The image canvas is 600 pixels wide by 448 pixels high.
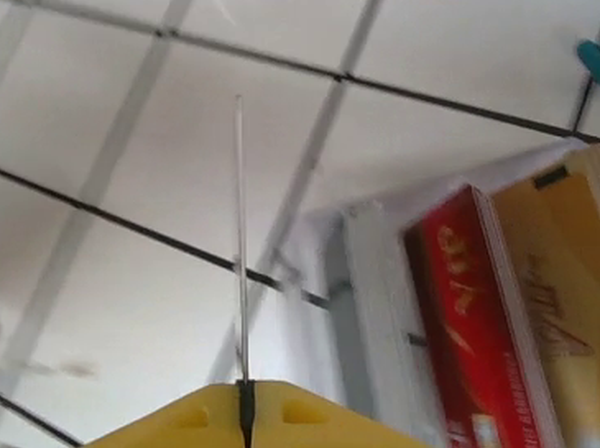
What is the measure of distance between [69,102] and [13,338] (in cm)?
12.5

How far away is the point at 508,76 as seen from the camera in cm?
28.3

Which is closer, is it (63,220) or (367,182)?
(367,182)

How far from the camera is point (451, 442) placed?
23.4cm

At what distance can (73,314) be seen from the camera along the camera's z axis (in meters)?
0.303

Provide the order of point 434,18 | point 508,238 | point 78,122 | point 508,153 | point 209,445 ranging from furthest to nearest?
point 78,122 → point 434,18 → point 508,153 → point 508,238 → point 209,445

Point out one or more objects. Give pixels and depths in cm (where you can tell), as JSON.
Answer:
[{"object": "thin credit card", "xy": [239, 225]}, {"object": "red card", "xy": [474, 332], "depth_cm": 21.5}, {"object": "clear tray", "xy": [367, 274]}, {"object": "yellow card", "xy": [572, 307], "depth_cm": 19.3}]

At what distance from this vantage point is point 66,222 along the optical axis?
316 millimetres

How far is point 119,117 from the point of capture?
12.75 inches

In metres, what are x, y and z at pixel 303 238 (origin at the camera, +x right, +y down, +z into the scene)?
(0.001, 0.006, 0.286)

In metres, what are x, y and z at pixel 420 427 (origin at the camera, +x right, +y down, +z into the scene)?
(0.036, 0.062, 0.208)

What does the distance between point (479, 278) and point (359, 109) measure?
0.112 meters

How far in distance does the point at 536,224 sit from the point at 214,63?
180 mm

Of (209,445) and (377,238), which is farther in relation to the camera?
(377,238)

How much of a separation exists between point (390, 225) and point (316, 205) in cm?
3.3

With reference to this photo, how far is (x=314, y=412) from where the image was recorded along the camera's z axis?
0.082m

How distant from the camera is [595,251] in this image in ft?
0.628

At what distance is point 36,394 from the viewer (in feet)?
0.975
